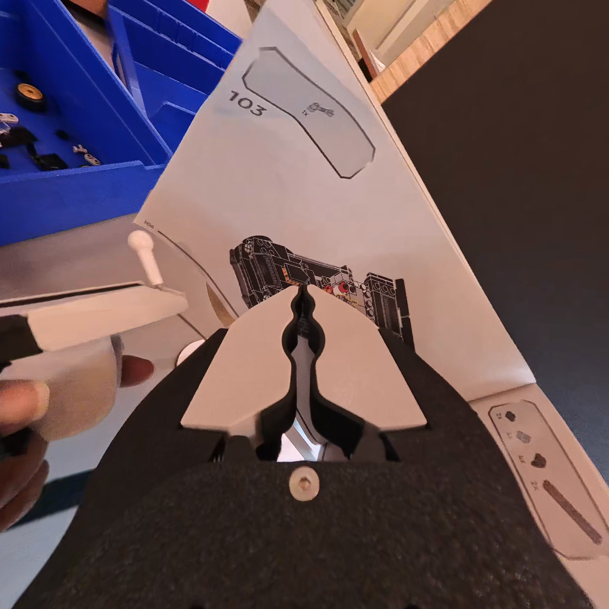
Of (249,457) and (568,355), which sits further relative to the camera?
(568,355)

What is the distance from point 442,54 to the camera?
0.340 feet

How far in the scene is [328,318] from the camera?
0.10 m

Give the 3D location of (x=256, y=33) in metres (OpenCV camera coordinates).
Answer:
(-0.017, -0.095, 0.090)

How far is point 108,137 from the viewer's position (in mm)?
277

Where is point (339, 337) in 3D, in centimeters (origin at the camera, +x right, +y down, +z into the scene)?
(1.3, 1.2, 9.2)

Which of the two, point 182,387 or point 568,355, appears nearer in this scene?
point 182,387

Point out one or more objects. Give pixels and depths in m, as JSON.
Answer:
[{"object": "black mat", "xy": [527, 197], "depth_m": 0.105}, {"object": "booklet page", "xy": [280, 197], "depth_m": 0.122}, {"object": "pin", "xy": [145, 257], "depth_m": 0.122}, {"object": "blue divided bin", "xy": [82, 184], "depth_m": 0.207}]

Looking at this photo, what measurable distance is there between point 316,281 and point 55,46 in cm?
36.9

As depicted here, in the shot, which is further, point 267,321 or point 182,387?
point 267,321

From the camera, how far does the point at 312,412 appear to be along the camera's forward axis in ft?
0.25

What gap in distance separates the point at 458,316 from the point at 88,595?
13.1 cm

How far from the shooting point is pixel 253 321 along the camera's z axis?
100 mm

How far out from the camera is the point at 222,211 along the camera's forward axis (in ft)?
0.44

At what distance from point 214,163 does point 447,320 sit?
0.428 ft

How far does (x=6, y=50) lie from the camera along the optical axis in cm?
26.4

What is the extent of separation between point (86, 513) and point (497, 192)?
162 mm

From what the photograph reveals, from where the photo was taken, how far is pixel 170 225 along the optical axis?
0.480ft
